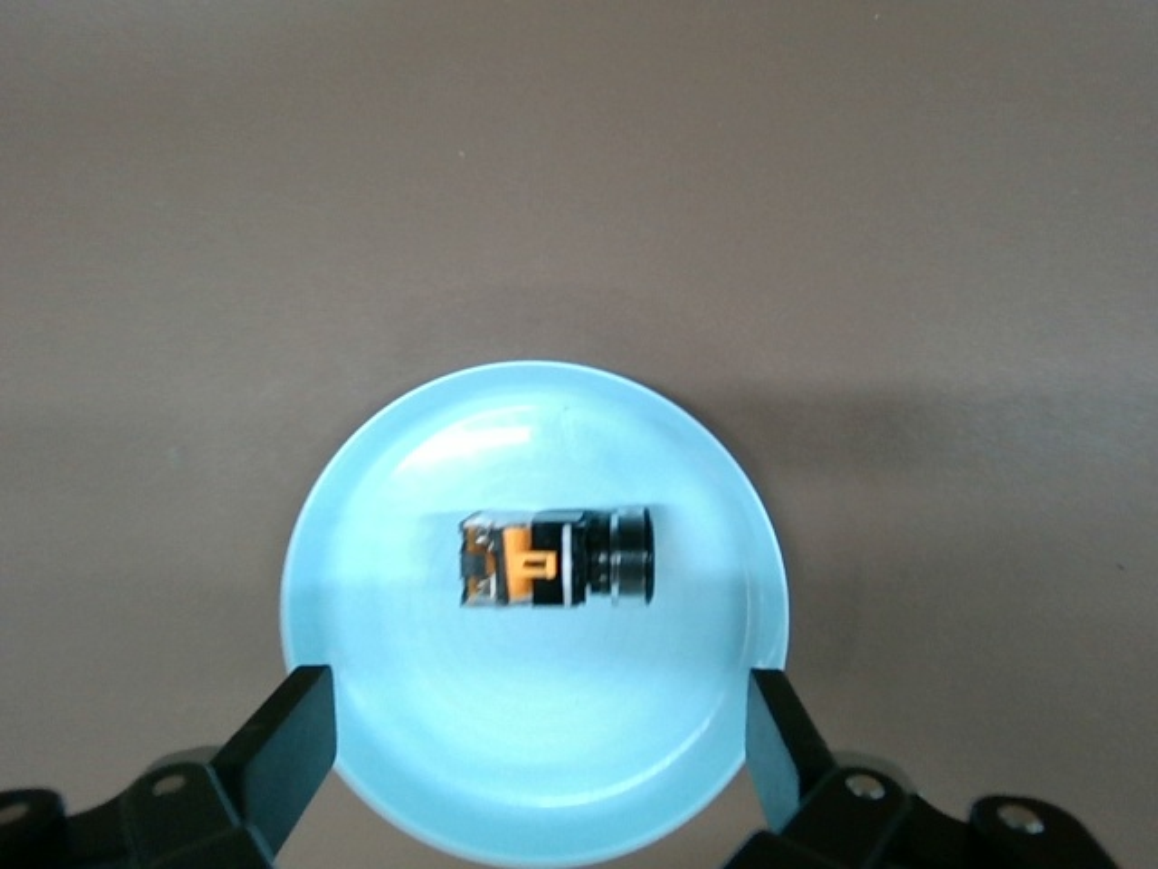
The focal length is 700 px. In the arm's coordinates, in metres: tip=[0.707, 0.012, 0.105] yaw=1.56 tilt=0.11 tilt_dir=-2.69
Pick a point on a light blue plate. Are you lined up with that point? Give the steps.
Light blue plate: pixel (543, 761)
Where the gripper would land: (571, 609)
Error right in the picture ≈ -0.012 m
Error up in the picture ≈ -0.059 m
Picture right, in the arm's axes = (cos(yaw), sin(yaw)) = (cos(1.56), sin(1.56)) = (0.011, 1.000)
Picture up, in the arm's axes = (-sin(yaw), cos(yaw)) = (-1.000, 0.011)
Move = error right × picture right + error up × picture up = -0.012 × (0.011, 1.000) + (-0.059) × (-1.000, 0.011) = (0.059, -0.013) m
Goal = tip + move = (0.707, 0.012) + (0.059, -0.013) = (0.766, -0.001) m
Length of the move = √(0.059² + (-0.013)²) = 0.060 m
Lined up (within 0.02 m)? 0.060 ≥ 0.02, so no
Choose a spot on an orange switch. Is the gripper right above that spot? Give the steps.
Orange switch: pixel (552, 558)
Where the gripper would land: (571, 609)
Error right in the picture ≈ -0.004 m
Error up in the picture ≈ 0.024 m
Picture right, in the arm's axes = (cos(yaw), sin(yaw)) = (cos(1.56), sin(1.56)) = (0.011, 1.000)
Picture up, in the arm's axes = (-sin(yaw), cos(yaw)) = (-1.000, 0.011)
Move = error right × picture right + error up × picture up = -0.004 × (0.011, 1.000) + 0.024 × (-1.000, 0.011) = (-0.024, -0.004) m
Goal = tip + move = (0.707, 0.012) + (-0.024, -0.004) = (0.683, 0.008) m
Length of the move = √((-0.024)² + (-0.004)²) = 0.024 m
Lined up (within 0.02 m)? 0.024 ≥ 0.02, so no
